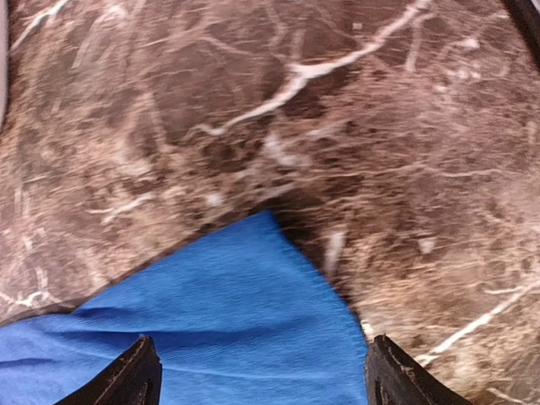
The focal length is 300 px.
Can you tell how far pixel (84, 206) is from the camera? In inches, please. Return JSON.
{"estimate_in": 7.1}

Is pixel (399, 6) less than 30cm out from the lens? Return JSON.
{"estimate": true}

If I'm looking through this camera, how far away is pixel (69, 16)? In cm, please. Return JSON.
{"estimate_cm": 16.9}

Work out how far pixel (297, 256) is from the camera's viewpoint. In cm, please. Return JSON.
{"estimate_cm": 14.5}

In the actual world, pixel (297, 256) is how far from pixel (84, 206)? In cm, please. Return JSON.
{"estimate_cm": 14.9}

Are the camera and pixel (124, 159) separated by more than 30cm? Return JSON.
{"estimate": false}

